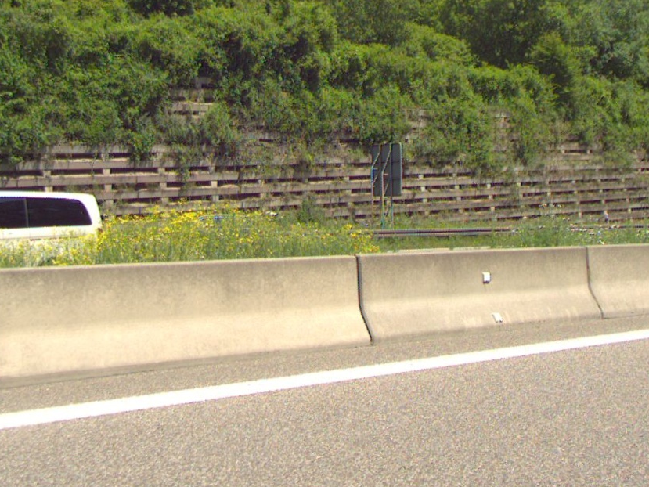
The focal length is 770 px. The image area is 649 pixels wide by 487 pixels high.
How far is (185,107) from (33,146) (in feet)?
23.2

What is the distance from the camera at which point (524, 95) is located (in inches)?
1784

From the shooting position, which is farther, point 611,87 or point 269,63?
point 611,87

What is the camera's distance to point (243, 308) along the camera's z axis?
6864 millimetres

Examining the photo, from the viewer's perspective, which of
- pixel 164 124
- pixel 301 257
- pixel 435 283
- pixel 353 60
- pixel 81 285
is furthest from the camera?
pixel 353 60

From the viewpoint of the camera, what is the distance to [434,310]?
8.11m

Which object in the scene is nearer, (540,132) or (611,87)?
(540,132)

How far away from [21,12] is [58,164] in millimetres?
5920

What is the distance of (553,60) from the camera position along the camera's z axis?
156 feet

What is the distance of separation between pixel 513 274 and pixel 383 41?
32.4 meters

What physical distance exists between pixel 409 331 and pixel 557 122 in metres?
42.4

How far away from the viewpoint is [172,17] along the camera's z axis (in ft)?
107

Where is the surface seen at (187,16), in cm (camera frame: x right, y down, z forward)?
(-611, -973, 3332)

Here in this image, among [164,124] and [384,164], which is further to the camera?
[384,164]

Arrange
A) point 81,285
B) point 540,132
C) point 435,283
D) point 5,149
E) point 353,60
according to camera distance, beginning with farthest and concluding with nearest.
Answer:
point 540,132
point 353,60
point 5,149
point 435,283
point 81,285

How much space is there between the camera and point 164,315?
6.34 metres

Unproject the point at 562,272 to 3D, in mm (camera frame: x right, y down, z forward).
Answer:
(2754, 316, 9482)

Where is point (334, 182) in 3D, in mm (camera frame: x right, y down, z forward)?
(419, -2780, 36875)

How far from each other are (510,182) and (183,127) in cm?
1999

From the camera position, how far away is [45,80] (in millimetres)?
28701

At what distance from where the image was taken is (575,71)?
1942 inches

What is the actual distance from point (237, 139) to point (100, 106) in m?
6.41

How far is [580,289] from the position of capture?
9.58 meters
